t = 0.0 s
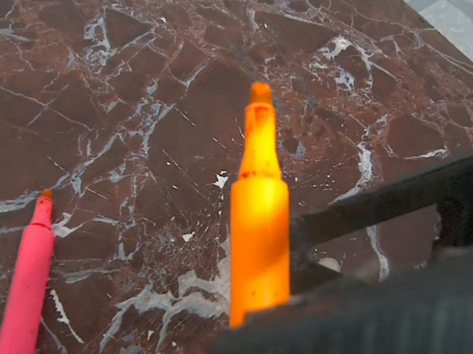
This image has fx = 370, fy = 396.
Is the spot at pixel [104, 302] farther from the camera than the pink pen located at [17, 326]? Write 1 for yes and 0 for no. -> 1
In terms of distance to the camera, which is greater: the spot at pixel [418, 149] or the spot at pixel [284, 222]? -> the spot at pixel [418, 149]
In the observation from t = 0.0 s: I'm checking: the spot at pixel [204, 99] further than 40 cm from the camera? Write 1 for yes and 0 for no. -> 0
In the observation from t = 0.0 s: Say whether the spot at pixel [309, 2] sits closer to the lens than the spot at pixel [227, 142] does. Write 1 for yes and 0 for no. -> 0
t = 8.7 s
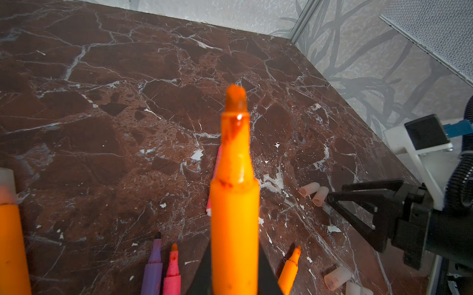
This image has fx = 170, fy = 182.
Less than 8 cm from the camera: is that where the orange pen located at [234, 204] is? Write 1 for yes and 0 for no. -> 1
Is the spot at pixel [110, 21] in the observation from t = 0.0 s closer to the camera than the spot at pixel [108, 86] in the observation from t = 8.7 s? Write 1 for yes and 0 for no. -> 0
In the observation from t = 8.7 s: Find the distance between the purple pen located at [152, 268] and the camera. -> about 7.5 cm
